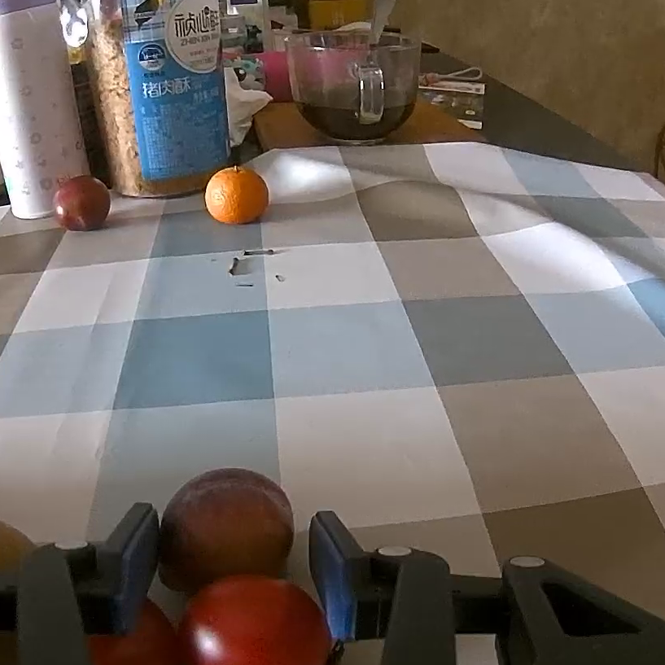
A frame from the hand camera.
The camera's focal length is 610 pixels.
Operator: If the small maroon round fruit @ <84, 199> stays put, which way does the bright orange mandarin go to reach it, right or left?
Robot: left
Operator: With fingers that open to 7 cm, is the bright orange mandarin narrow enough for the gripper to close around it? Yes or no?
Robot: yes
